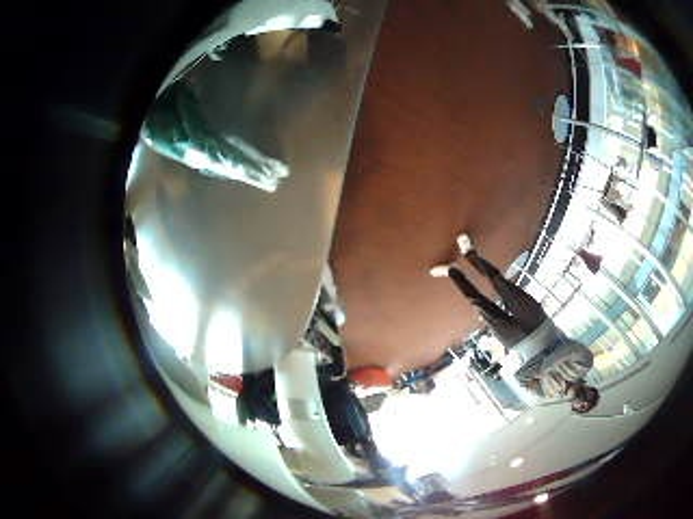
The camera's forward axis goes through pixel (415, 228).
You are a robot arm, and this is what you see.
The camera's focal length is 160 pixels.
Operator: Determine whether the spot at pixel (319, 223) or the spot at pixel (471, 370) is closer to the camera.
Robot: the spot at pixel (319, 223)
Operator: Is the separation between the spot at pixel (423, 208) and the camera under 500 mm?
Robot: no
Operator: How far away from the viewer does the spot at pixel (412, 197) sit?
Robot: around 1018 mm
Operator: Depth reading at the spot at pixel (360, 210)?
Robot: around 910 mm
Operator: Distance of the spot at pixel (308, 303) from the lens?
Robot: around 108 mm
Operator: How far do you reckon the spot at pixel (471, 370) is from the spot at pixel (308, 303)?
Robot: around 5381 mm
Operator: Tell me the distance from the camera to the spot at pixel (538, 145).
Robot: around 1309 mm
